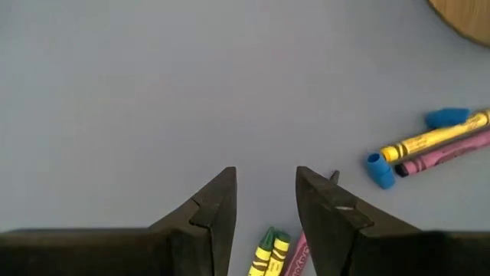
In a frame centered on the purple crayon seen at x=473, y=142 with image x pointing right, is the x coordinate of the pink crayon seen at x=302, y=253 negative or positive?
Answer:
Negative.
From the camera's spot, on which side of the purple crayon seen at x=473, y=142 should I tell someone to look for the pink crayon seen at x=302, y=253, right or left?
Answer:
Left.
